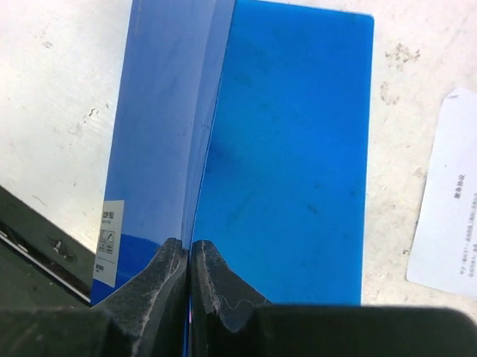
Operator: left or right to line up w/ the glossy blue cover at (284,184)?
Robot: Right
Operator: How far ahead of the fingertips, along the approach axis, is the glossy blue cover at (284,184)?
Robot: 16.5 cm
